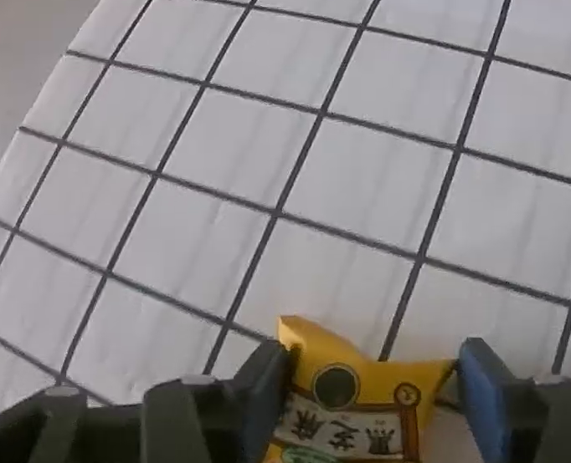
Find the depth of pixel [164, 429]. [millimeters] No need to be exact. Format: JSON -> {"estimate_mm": 82}
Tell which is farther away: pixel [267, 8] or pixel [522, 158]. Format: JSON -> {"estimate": "pixel [267, 8]"}
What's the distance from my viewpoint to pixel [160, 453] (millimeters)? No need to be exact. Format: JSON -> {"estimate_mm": 76}
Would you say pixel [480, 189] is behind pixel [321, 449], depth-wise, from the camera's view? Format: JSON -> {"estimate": true}
